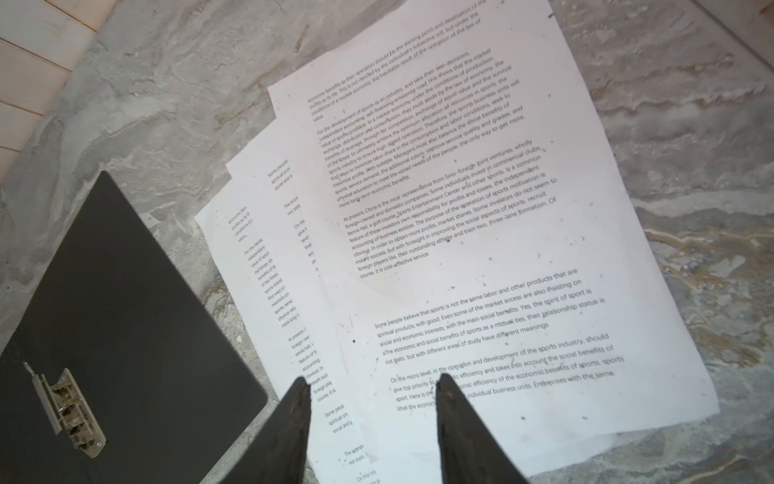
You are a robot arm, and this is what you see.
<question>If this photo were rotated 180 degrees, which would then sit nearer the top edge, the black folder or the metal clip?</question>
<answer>the metal clip</answer>
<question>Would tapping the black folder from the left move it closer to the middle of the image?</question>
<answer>yes</answer>
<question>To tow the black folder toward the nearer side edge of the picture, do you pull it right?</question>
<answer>no</answer>
